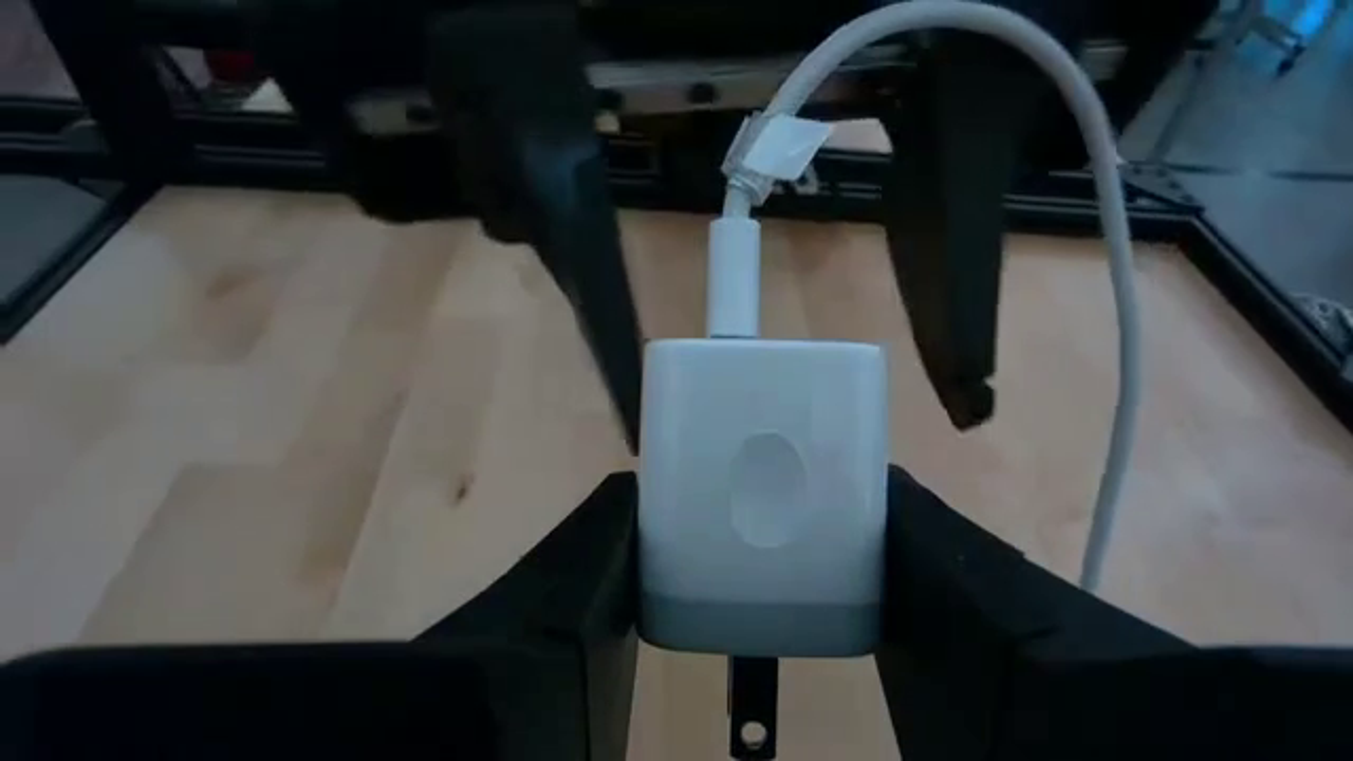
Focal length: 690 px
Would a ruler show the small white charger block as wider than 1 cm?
yes
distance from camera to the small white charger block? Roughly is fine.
approximately 9 cm
